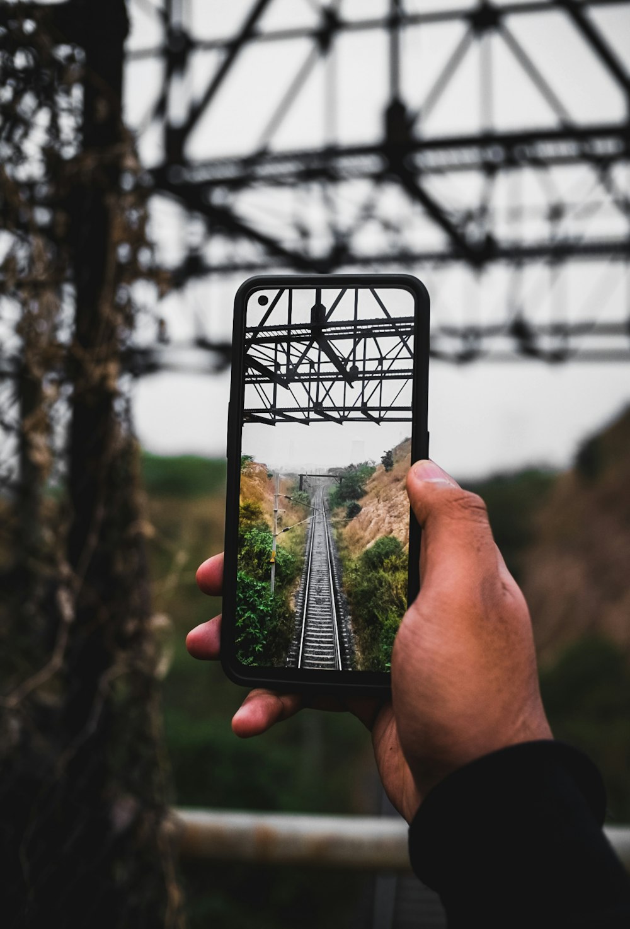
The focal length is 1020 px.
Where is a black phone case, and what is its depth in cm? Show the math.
Position in the image: (232, 482)
Edge pixels: (288, 690), (340, 274)
Size in the image = sqrt((340 - 288)^2 + (690 - 274)^2) = 419 px
Actual size: about 16.5 cm
Depth = focal length * actual size / size in the image = 1020 * 16.5 / 419 = 40.2 cm
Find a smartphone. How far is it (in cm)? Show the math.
Position in the image: (322, 478)
Edge pixels: (307, 690), (336, 278)
Size in the image = sqrt((336 - 307)^2 + (690 - 278)^2) = 413 px
Actual size: about 16.1 cm
Depth = focal length * actual size / size in the image = 1020 * 16.1 / 413 = 39.8 cm
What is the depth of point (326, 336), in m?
0.396
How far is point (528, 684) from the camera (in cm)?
35.9
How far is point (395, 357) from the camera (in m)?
0.397
